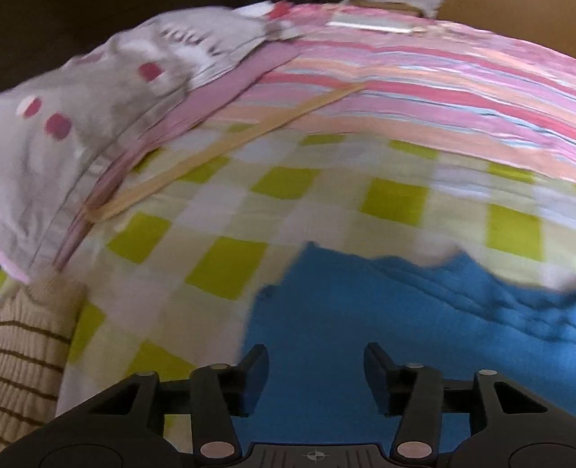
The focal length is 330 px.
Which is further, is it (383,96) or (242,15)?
(242,15)

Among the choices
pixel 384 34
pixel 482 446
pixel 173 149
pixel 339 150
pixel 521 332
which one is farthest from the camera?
pixel 384 34

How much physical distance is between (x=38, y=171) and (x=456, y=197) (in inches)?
17.70

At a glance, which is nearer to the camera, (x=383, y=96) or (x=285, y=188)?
(x=285, y=188)

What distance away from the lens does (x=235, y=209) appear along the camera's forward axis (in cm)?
31.8

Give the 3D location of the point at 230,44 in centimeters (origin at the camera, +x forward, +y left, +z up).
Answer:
(52.1, 10.7, 33.6)

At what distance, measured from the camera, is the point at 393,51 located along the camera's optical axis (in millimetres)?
604

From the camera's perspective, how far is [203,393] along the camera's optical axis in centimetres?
7.6

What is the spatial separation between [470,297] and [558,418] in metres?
0.168

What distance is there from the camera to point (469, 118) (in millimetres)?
395

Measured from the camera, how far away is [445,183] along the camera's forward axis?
0.303 meters

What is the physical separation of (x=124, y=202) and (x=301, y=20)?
0.762m

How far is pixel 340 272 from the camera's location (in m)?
0.225

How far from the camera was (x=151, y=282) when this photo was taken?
273 mm

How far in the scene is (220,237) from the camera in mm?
296

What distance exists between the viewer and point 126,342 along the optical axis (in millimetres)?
237

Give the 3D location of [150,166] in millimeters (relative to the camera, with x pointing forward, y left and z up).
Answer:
(404, 177, 90)

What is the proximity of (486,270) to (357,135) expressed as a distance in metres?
0.231

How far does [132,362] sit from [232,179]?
0.211m

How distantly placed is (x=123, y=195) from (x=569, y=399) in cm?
45.9

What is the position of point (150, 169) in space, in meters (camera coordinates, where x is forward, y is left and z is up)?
(0.398, 0.174, 0.084)

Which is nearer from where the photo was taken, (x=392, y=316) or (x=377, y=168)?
(x=392, y=316)

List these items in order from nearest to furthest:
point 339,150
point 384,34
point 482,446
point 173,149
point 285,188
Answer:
point 482,446
point 285,188
point 339,150
point 173,149
point 384,34
